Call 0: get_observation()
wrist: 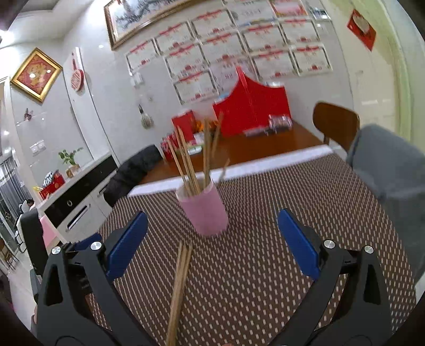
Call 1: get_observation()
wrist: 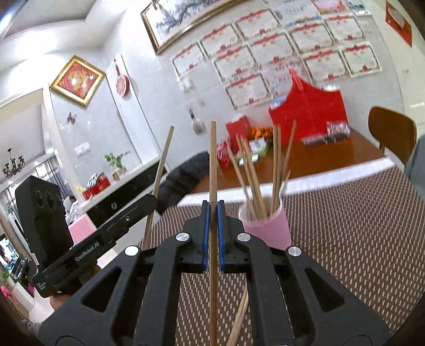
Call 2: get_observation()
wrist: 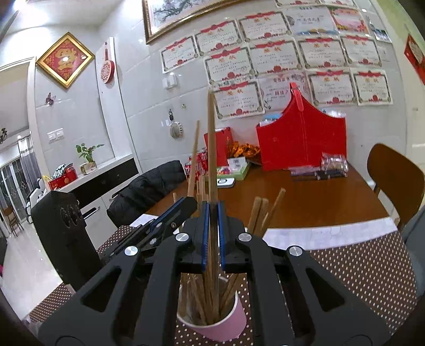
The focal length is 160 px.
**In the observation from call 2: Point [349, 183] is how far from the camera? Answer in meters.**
around 0.422 m

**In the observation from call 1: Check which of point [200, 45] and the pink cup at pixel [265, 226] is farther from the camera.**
point [200, 45]

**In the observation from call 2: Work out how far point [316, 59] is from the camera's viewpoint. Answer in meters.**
around 0.583 m

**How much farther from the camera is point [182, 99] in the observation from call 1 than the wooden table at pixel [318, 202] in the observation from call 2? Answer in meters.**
0.777 m

